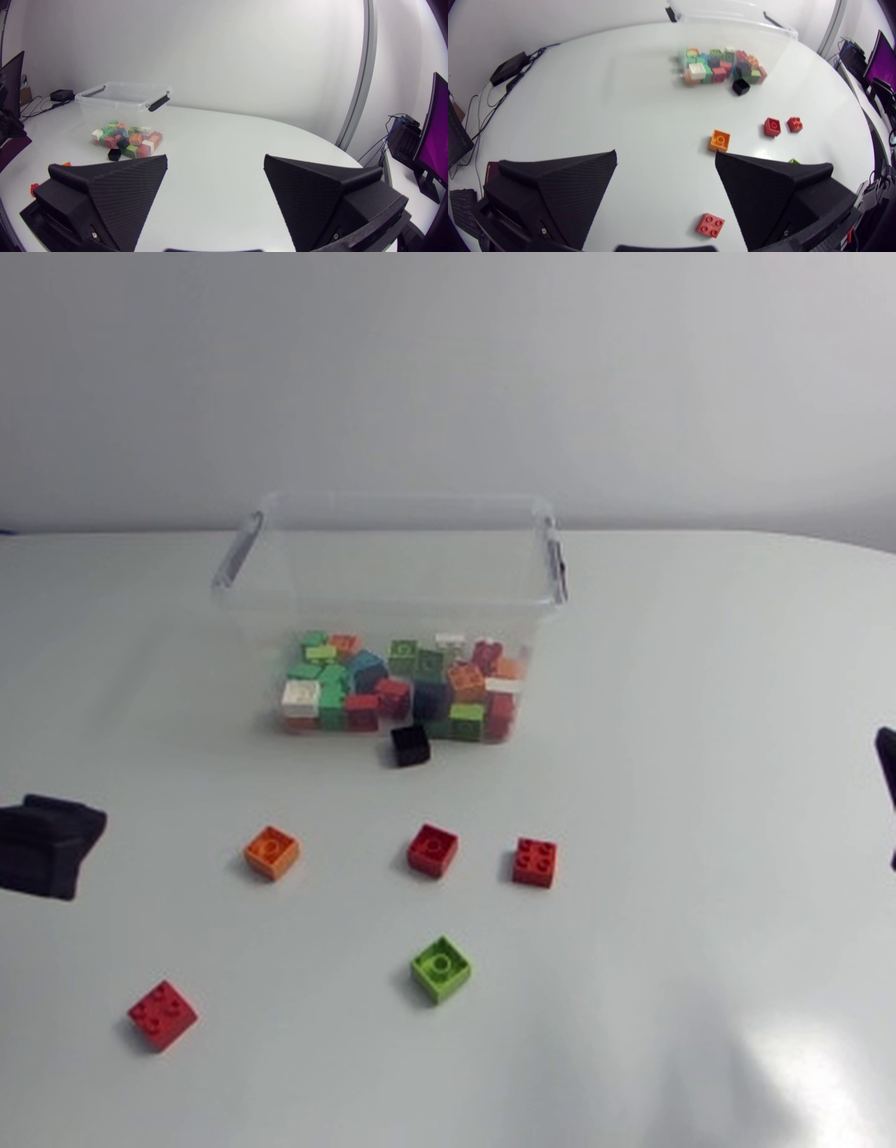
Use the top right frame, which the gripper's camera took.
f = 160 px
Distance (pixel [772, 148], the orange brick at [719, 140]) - 12 centimetres
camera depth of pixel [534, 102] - 35 centimetres
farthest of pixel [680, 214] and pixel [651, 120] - pixel [651, 120]
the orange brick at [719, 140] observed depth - 27 centimetres
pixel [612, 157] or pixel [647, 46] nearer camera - pixel [612, 157]
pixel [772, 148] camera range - 26 centimetres
